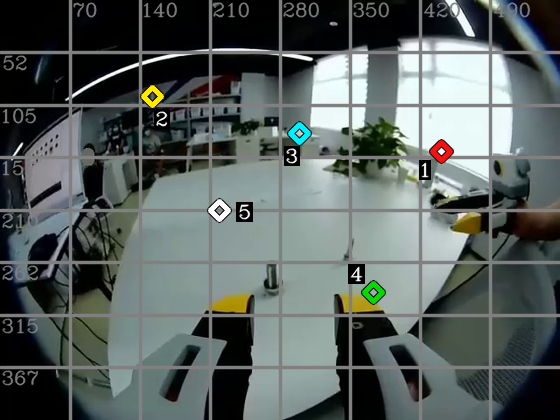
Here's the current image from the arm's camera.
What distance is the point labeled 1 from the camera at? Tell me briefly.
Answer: Estimated at 172.3 cm.
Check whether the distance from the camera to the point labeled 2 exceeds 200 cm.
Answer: yes
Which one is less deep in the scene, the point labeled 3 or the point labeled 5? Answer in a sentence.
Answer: The nearer one is the point labeled 5.
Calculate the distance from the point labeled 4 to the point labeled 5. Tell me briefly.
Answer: Best guess: 52.1 cm.
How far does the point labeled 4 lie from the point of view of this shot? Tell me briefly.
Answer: About 32.2 cm.
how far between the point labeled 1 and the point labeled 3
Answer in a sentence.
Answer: They're about 251.4 cm apart.
